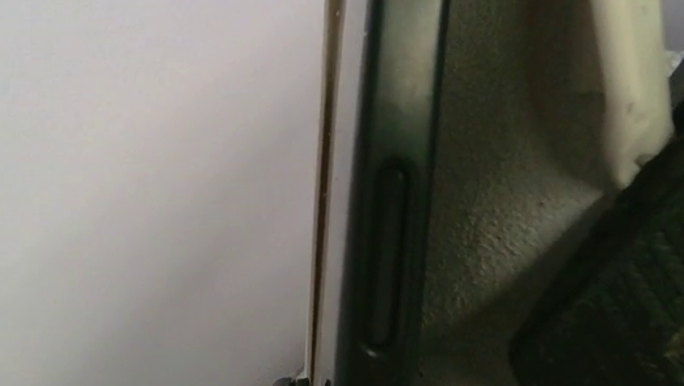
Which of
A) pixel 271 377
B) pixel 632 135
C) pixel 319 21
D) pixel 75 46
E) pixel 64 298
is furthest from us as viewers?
pixel 271 377

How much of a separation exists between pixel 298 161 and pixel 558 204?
0.336 meters

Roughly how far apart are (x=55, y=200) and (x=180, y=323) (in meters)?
0.114

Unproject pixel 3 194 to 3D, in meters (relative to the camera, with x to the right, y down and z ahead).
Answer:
(-0.164, 0.001, 0.268)

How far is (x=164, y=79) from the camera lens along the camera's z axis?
1.033 ft

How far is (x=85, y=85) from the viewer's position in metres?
0.286

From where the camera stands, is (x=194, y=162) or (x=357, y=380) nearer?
(x=357, y=380)

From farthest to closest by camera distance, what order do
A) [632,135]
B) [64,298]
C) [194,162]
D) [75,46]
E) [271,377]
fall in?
[271,377]
[194,162]
[64,298]
[75,46]
[632,135]

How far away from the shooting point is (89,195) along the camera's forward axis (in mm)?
298

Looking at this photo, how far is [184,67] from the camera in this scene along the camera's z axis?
322 mm

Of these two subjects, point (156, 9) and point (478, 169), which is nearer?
point (478, 169)

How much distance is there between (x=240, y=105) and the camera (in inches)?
13.94

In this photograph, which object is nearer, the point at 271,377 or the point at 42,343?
the point at 42,343

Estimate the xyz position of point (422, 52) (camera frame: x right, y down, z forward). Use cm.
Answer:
(0.8, -1.3, 5.4)

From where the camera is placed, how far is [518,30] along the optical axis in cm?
6.8

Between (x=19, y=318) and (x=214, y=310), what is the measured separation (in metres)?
0.120

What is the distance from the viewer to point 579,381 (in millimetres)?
54

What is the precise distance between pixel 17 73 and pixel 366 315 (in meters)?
0.266

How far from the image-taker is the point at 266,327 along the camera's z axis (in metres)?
0.408

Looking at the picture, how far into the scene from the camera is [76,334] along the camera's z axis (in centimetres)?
30.8

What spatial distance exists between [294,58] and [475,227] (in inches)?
12.72

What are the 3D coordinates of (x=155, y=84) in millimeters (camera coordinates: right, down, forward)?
(-103, -60, 311)

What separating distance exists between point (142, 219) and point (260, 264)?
3.82 inches
